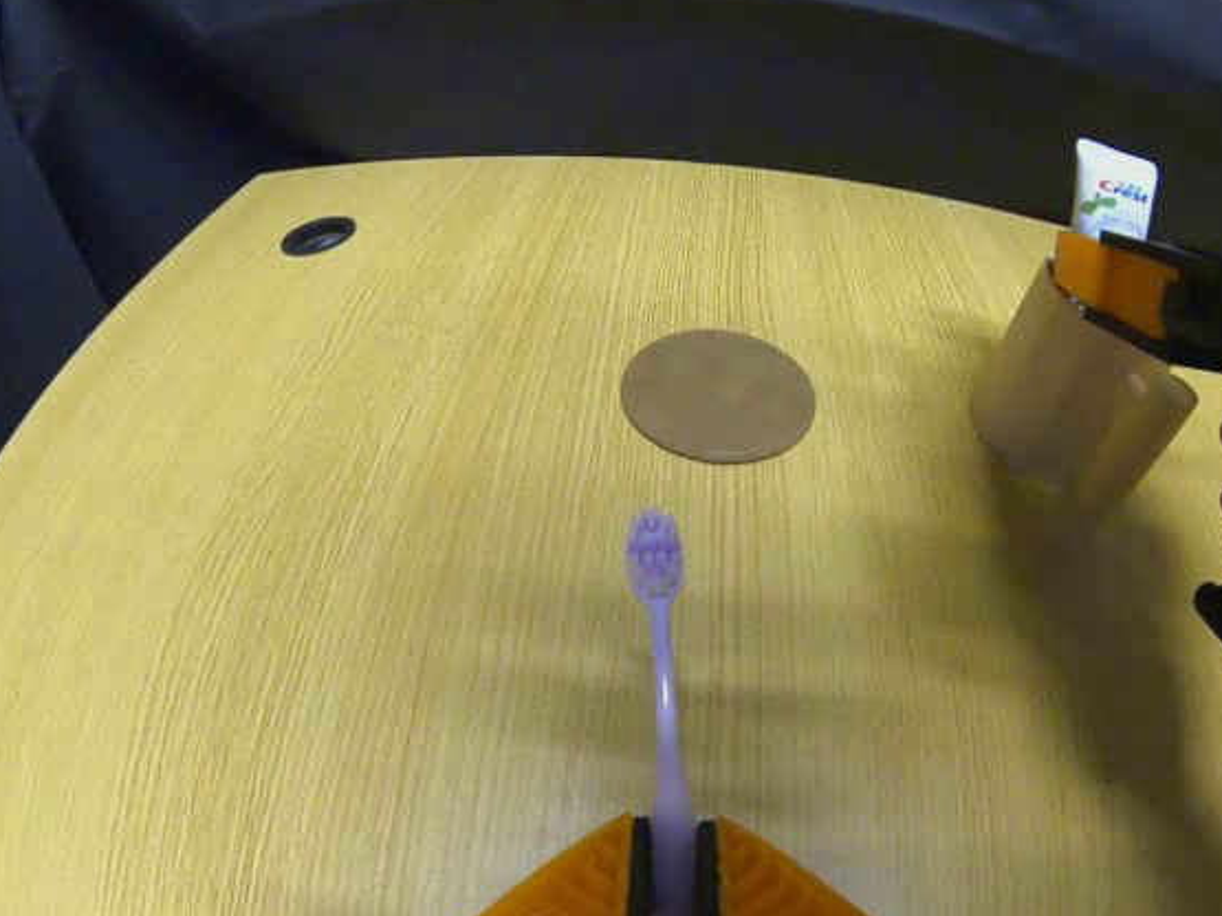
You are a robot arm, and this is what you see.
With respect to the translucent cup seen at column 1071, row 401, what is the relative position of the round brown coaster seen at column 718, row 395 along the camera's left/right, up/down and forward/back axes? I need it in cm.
Left 15.0 cm / up 0.7 cm / forward 4.5 cm
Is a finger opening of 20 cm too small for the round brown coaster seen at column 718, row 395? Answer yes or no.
No
